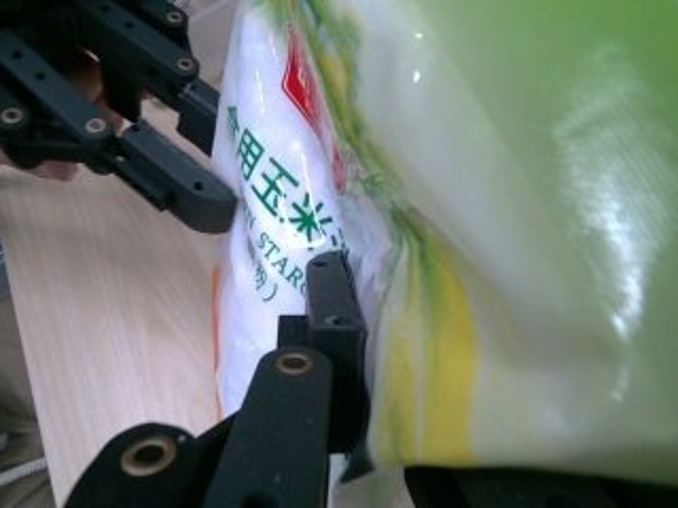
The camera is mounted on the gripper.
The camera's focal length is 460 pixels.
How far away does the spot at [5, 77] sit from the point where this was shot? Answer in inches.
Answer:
~5.2 inches
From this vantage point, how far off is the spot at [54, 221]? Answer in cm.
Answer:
~28.3 centimetres
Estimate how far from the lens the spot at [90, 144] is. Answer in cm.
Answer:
~13.3 centimetres
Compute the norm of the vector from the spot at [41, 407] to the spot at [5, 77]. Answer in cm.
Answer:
~16.0 centimetres
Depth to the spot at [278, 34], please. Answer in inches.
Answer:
~4.8 inches
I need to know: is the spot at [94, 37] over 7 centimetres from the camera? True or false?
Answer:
True
